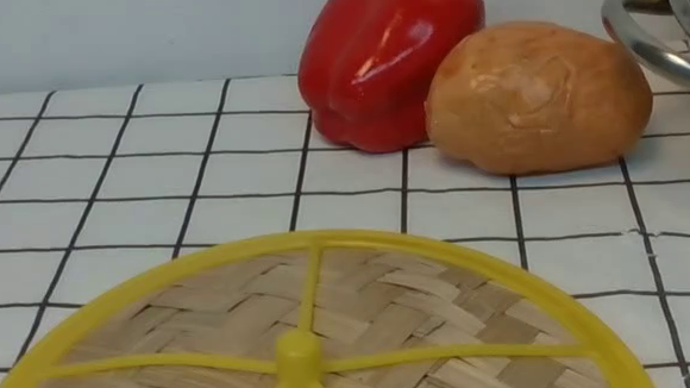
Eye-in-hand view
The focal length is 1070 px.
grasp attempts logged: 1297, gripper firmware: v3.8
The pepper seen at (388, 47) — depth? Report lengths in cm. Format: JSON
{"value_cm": 46.0}

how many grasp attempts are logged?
1297 attempts

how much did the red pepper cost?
can't tell from the photo

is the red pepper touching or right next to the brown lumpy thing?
yes, right beside it

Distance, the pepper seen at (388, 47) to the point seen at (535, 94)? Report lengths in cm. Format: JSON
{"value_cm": 6.9}

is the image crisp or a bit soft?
a bit soft

